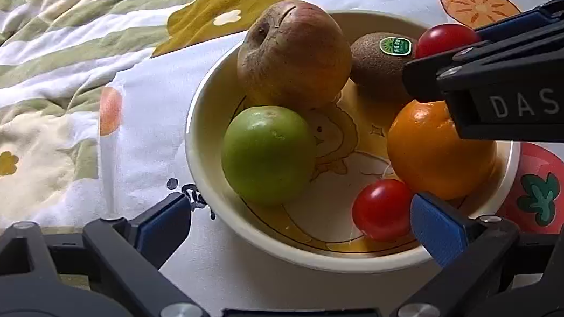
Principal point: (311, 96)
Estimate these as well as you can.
**The camera defines the axes x right, y down, z forward. What's the position of the green apple relative to it in cm?**
(-1.5, 1.9, 19.6)

**Estimate the camera-relative 3D coordinates of the sticker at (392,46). Units: cm. Axes: x right, y down, z forward.**
(5.9, -3.9, 25.0)

